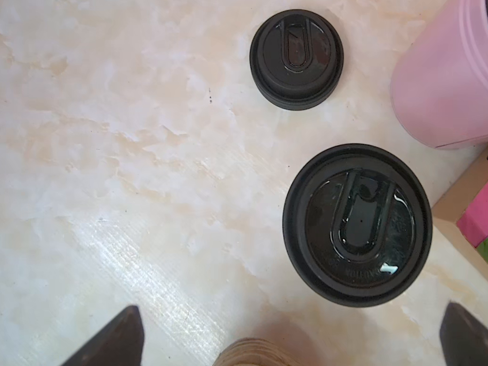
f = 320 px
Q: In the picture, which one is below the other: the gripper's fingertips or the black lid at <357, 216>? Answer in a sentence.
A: In the picture, the gripper's fingertips are below the black lid at <357, 216>.
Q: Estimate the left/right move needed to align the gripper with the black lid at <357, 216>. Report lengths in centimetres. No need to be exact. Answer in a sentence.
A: Lining my fingers up with the black lid at <357, 216> takes a sideways move of 4 cm to the right.
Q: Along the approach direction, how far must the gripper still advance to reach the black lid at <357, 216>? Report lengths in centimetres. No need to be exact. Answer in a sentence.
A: For the fingertips to be even with the black lid at <357, 216>, the arm must advance 8 cm.
